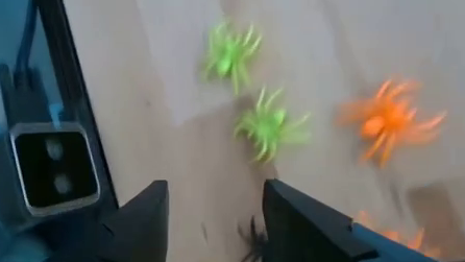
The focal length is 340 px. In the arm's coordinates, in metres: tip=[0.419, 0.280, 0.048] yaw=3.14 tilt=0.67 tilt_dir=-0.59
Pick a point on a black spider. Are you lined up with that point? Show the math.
Black spider: at (252, 248)
Going straight down, the gripper lands at: (270, 177)
Gap right in the image ~ -0.009 m
Gap up in the image ~ -0.033 m
Image right, in the arm's axes = (cos(yaw), sin(yaw)) = (cos(3.14), sin(3.14)) = (-1.000, 0.002)
Image up, in the arm's axes = (-sin(yaw), cos(yaw)) = (-0.002, -1.000)
Move = gap right * image right + gap up * image up = -0.009 * (-1.000, 0.002) + (-0.033) * (-0.002, -1.000) = (0.009, 0.033) m
Target = tip + move = (0.419, 0.280) + (0.009, 0.033) = (0.428, 0.313) m
Distance to move = sqrt(0.009**2 + 0.033**2) = 0.034 m
Lined up (within 0.02 m)? 0.034 >= 0.02, so no
